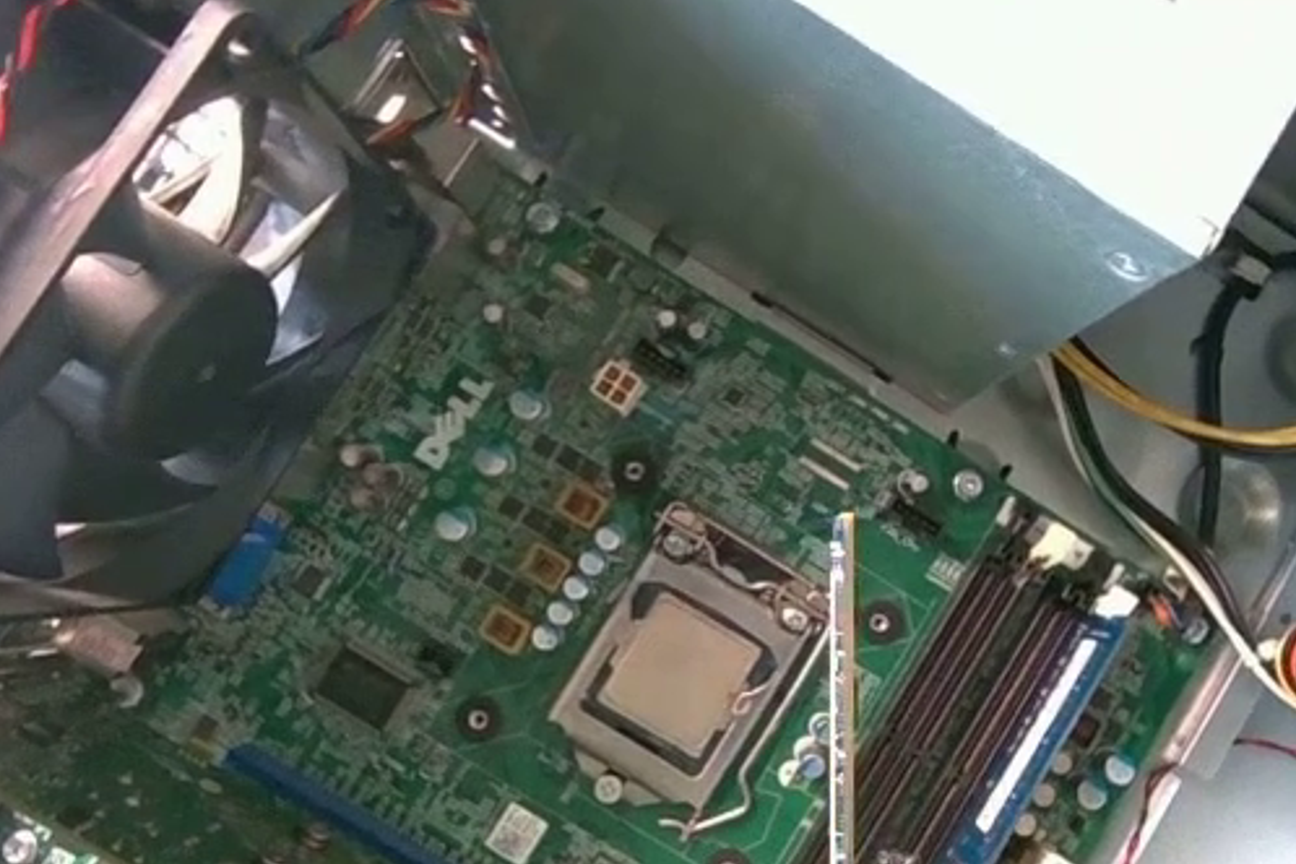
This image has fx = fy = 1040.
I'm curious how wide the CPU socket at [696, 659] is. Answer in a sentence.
A grasp on the CPU socket at [696, 659] requires a jaw opening of about 1.9 inches.
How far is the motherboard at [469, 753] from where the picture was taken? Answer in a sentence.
The distance from the camera to the motherboard at [469, 753] comes out to 10.4 inches.
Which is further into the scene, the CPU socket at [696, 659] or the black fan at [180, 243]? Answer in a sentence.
Depth comparison of the CPU socket at [696, 659] and the black fan at [180, 243]: the farther is the CPU socket.
